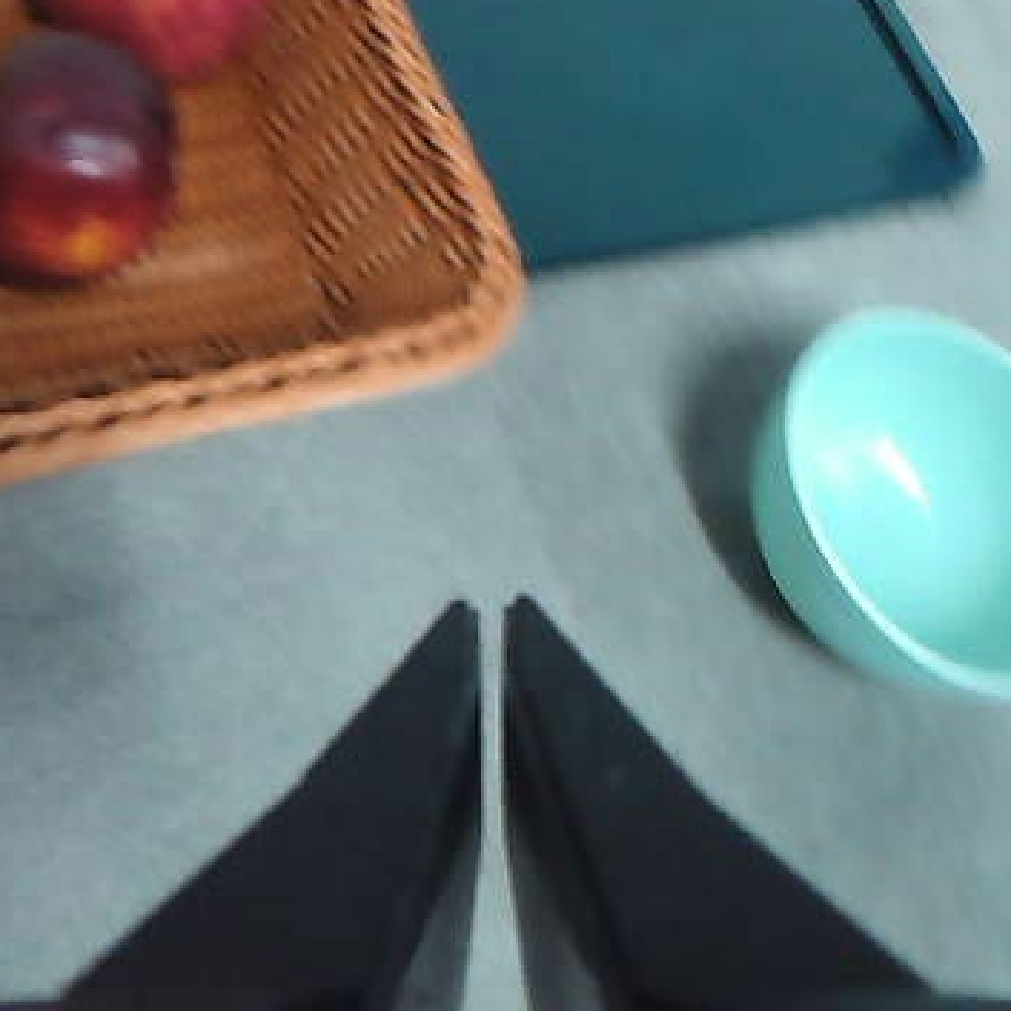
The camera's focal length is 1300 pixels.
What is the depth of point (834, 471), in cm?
45.1
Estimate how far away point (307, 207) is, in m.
0.398
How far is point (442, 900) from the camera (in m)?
0.094
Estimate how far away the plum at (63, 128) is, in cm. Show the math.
Actual size ≈ 6.3 cm
Endpoints: (44, 283), (75, 36)
Apparent size = √((75 − 44)² + (283 − 36)²) = 249 px
Distance = focal length × actual size ÷ apparent size = 1300 × 6.3 ÷ 249 = 32.9 cm
